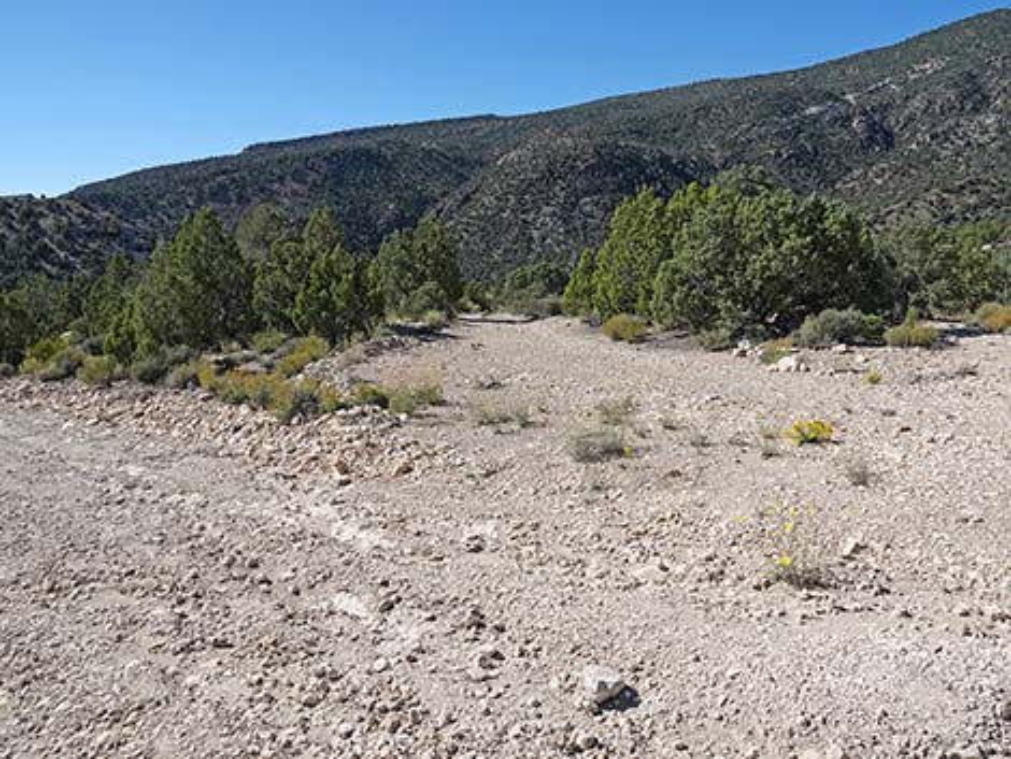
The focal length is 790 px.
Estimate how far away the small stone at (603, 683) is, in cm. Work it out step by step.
Opposite edges: (581, 685), (625, 685)
True size ≈ 28.6 cm
Size in the image = 625 − 581 = 44 px
Distance = focal length × true size ÷ size in the image = 790 × 28.6 ÷ 44 = 513.5 cm
